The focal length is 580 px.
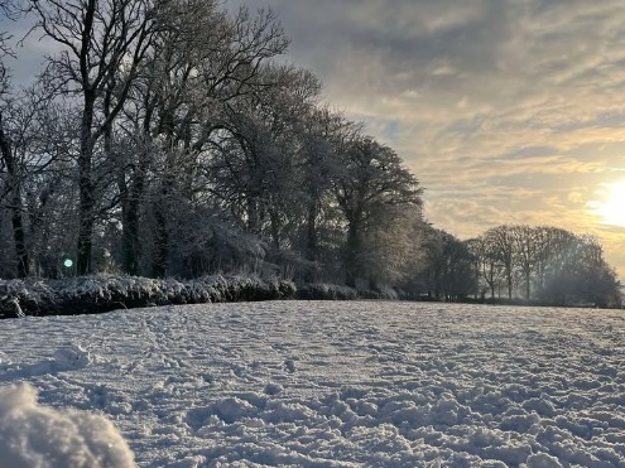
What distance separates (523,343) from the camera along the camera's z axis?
10.6m

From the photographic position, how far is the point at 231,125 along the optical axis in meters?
27.7

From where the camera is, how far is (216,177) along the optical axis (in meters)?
27.1

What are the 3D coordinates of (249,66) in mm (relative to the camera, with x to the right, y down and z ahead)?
(-3097, -8278, 28818)

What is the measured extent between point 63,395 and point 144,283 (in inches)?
392

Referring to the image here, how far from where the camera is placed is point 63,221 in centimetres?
1867

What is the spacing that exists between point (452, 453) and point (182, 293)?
543 inches

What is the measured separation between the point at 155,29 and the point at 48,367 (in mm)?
17331

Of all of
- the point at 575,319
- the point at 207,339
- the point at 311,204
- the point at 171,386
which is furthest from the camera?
the point at 311,204

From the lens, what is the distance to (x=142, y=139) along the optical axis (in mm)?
20694

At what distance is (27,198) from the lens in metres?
18.6

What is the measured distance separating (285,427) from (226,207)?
21.1 m

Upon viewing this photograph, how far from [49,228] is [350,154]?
26447 millimetres

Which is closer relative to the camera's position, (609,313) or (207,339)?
(207,339)

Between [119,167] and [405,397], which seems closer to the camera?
[405,397]

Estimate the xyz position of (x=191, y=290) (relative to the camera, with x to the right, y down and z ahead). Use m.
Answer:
(-3.71, 1.74, 18.04)

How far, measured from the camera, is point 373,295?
37388 millimetres

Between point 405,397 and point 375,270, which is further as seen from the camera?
point 375,270

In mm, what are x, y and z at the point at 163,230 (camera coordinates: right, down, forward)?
(-5826, -149, 23081)

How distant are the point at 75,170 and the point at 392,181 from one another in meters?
27.3

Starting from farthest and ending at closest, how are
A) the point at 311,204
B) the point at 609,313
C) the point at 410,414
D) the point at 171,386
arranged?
the point at 311,204, the point at 609,313, the point at 171,386, the point at 410,414

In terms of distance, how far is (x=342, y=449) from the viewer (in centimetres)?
506

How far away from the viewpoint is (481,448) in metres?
4.99
